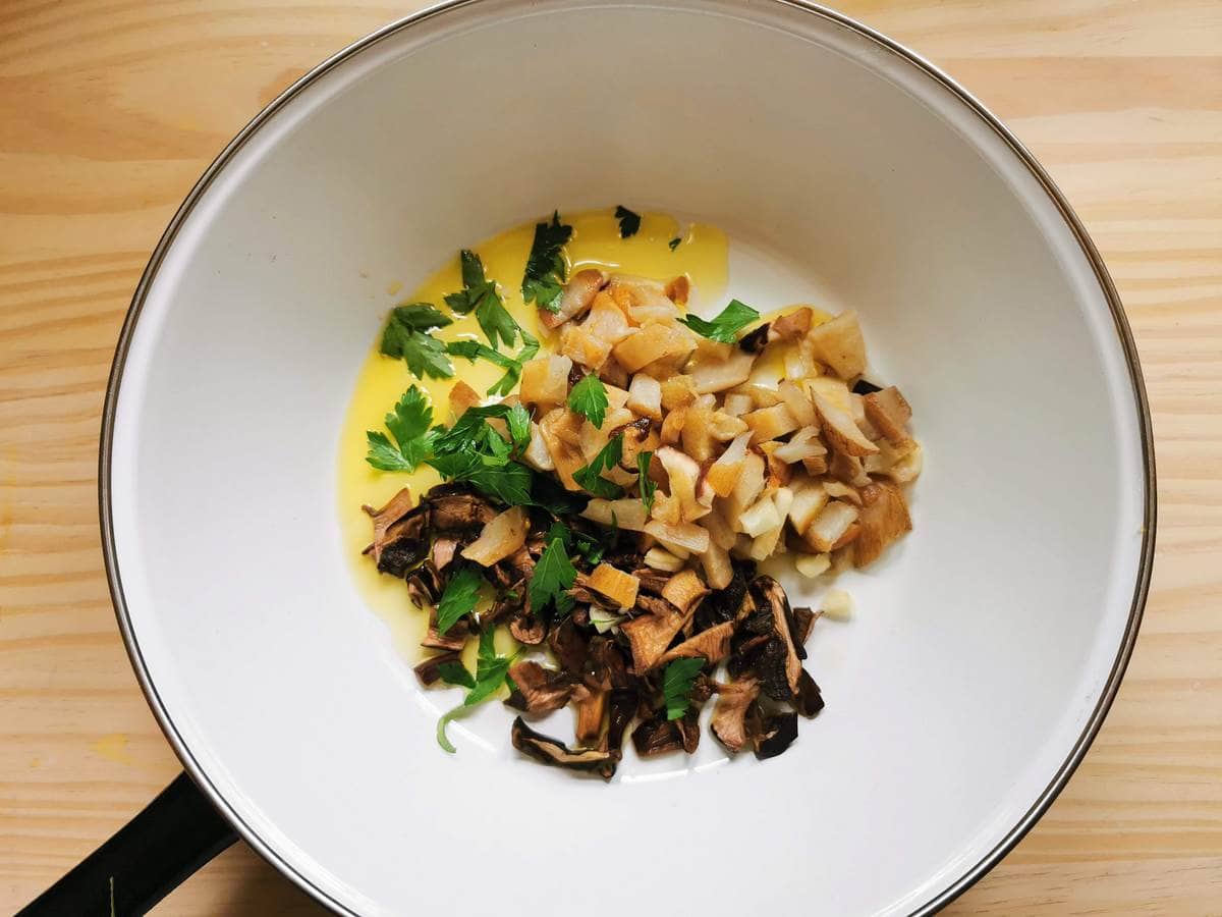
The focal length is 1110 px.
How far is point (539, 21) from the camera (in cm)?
29.6
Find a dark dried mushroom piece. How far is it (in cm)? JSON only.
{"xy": [782, 638], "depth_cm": 31.4}
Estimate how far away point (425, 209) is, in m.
0.330
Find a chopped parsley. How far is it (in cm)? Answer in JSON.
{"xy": [475, 684], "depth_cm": 32.7}
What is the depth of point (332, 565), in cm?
33.1
